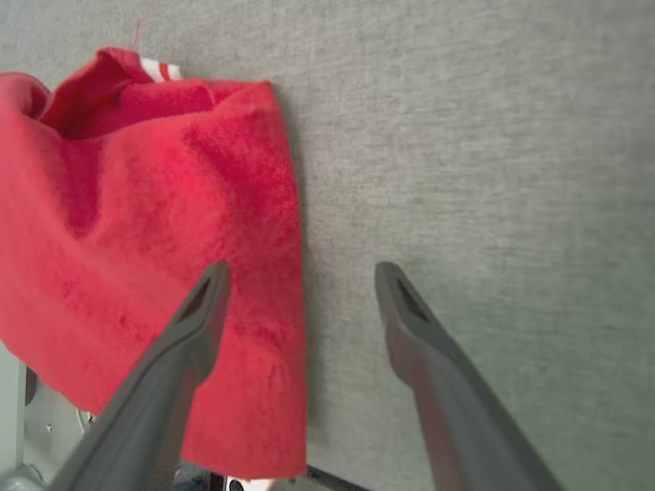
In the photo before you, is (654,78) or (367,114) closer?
(654,78)

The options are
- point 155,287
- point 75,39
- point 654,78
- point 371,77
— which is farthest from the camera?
point 75,39

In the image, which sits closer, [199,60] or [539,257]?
[539,257]

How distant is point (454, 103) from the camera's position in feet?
0.35

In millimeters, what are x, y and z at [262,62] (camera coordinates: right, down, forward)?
(-24, -67, 132)

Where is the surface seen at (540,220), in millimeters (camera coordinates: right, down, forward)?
(56, -7, 100)

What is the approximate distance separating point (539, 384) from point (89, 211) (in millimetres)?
166

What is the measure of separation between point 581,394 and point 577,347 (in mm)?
13

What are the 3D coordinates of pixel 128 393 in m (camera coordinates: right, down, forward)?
(-0.037, 0.027, 0.064)

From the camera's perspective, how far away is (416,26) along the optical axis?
0.11 m

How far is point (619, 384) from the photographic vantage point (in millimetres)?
96

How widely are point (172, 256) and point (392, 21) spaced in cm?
10.9

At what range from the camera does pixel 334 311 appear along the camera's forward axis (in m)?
0.13

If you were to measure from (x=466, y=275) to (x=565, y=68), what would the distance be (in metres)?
0.06

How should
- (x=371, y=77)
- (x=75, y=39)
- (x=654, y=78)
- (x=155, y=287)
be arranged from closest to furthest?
(x=654, y=78), (x=371, y=77), (x=155, y=287), (x=75, y=39)

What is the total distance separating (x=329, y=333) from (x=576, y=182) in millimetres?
86

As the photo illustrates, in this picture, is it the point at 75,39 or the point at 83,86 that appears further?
the point at 75,39

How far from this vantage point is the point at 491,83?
0.332ft

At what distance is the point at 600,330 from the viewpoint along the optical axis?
0.10 metres

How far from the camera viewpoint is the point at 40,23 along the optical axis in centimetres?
21.4

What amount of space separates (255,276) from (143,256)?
0.05 metres

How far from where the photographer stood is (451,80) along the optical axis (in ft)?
0.35

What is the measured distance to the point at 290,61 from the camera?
127 mm
